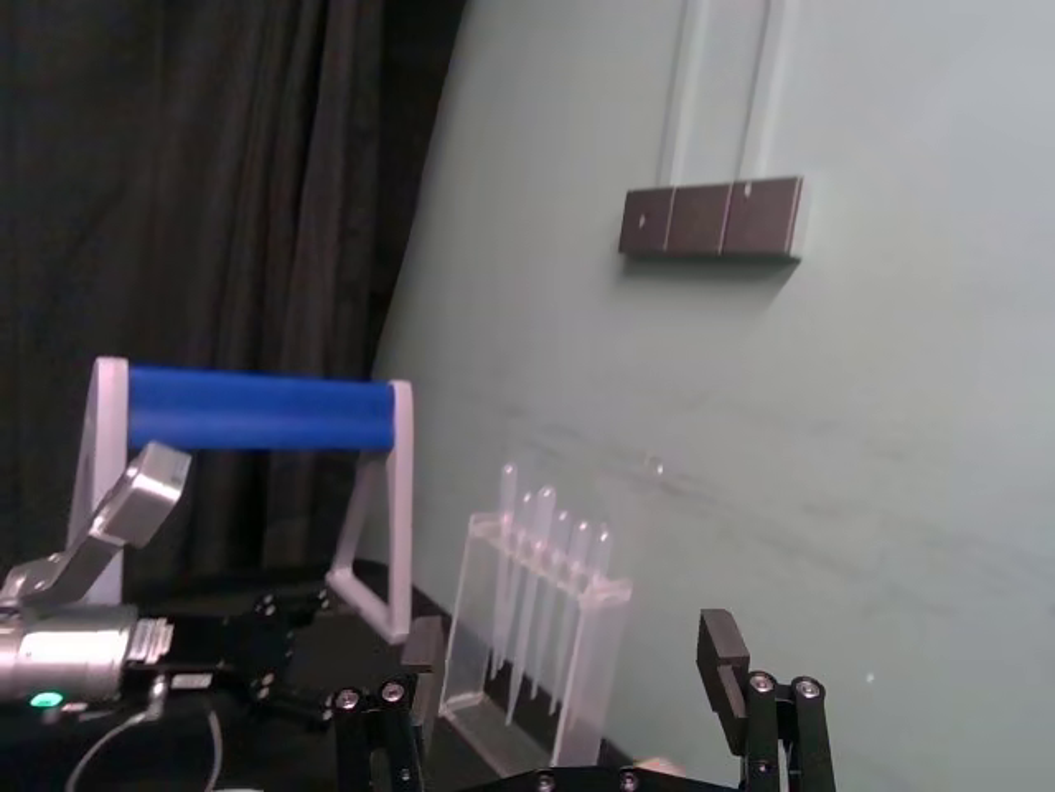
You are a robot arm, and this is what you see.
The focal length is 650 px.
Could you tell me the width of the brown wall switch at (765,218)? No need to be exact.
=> roughly 9 centimetres
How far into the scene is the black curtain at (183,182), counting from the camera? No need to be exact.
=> About 109 centimetres.
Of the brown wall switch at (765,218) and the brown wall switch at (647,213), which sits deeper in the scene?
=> I think the brown wall switch at (647,213).
